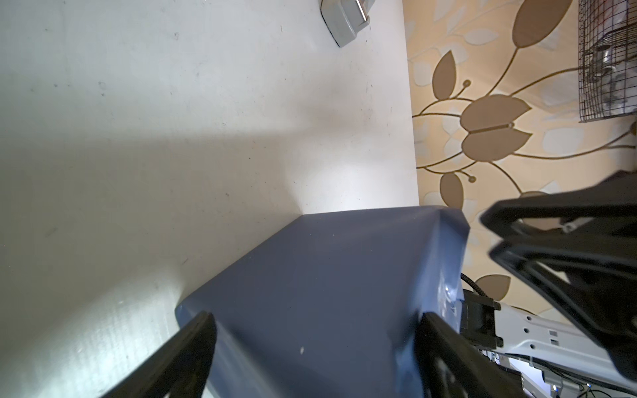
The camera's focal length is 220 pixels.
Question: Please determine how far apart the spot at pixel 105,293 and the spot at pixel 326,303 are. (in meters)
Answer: ~0.110 m.

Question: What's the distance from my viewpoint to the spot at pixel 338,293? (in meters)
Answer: ~0.102 m.

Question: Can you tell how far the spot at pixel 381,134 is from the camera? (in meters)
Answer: ~0.414 m.

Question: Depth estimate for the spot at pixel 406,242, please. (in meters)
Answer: ~0.126 m.

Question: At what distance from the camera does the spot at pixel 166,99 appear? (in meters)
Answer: ~0.132 m.

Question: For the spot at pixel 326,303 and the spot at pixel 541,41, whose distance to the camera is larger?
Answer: The spot at pixel 541,41.

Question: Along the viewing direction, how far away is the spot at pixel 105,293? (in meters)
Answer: ~0.110 m.

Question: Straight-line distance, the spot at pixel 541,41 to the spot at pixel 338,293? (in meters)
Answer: ~0.715 m.

